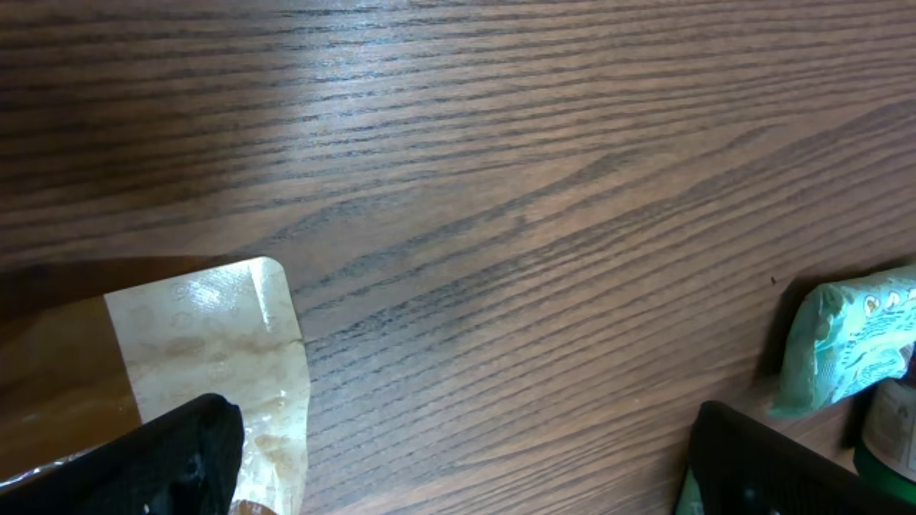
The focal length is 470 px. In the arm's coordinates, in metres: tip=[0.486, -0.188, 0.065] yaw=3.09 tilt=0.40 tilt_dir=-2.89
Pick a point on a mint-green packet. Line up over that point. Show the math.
Mint-green packet: pixel (853, 326)
Spot straight below the gripper: (379, 294)
Gap right in the image ≈ 0.227 m
Gap up in the image ≈ -0.041 m
Image right, in the arm's axes = (cos(yaw), sin(yaw)) = (cos(3.09), sin(3.09)) = (-0.999, 0.052)
Image up, in the arm's axes = (-sin(yaw), cos(yaw)) = (-0.052, -0.999)
Move = gap right × image right + gap up × image up = 0.227 × (-0.999, 0.052) + (-0.041) × (-0.052, -0.999) = (-0.225, 0.053) m
New position = tip + move = (0.486, -0.188) + (-0.225, 0.053) = (0.261, -0.135) m
Distance to move = √((-0.225)² + 0.053²) = 0.231 m
Lined up to begin with (within 0.02 m)? 0.231 ≥ 0.02, so no
